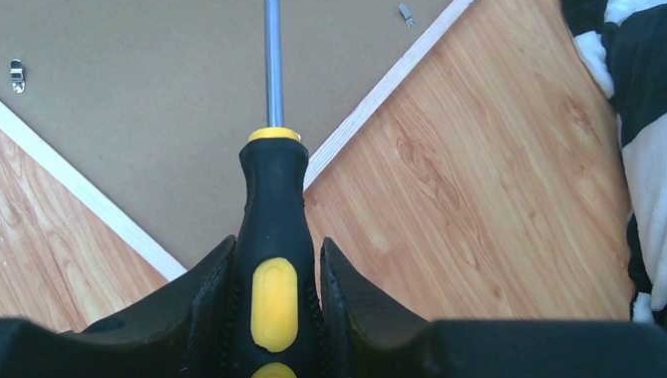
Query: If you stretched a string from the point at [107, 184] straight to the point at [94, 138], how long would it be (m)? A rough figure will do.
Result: 0.04
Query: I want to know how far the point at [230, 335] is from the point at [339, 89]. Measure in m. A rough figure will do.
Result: 0.30
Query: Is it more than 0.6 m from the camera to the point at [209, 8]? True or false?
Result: false
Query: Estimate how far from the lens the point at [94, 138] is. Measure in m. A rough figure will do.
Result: 0.31
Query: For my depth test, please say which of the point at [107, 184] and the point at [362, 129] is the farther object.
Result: point at [362, 129]
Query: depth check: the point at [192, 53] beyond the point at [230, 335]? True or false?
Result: true
